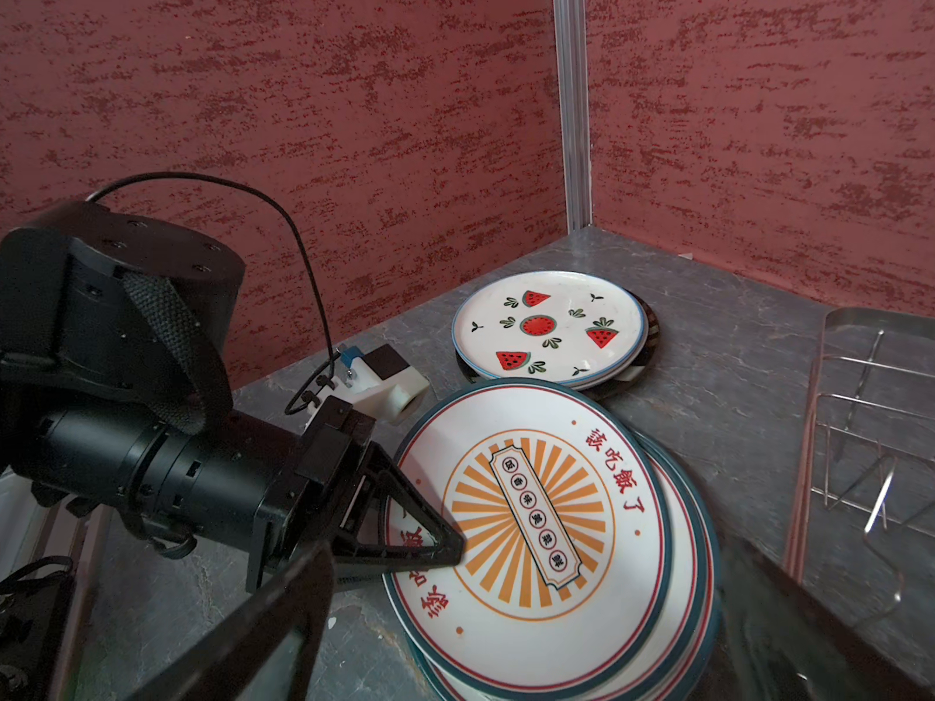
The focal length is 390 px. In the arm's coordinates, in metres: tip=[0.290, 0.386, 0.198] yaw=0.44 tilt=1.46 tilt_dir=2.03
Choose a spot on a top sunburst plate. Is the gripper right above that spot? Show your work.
Top sunburst plate: pixel (530, 521)
Where the gripper would land: below the image
Offset right in the image ≈ -0.012 m
Offset up in the image ≈ 0.099 m
Image right, in the arm's axes = (cos(yaw), sin(yaw)) = (cos(0.44), sin(0.44)) = (0.905, 0.426)
Image up, in the arm's axes = (-sin(yaw), cos(yaw)) = (-0.426, 0.905)
Move = offset right × image right + offset up × image up = -0.012 × (0.905, 0.426) + 0.099 × (-0.426, 0.905) = (-0.053, 0.084) m
Goal = tip + move = (0.290, 0.386) + (-0.053, 0.084) = (0.237, 0.470) m
Length of the move = √((-0.053)² + 0.084²) = 0.099 m
Lined up (within 0.02 m)? 0.099 ≥ 0.02, so no
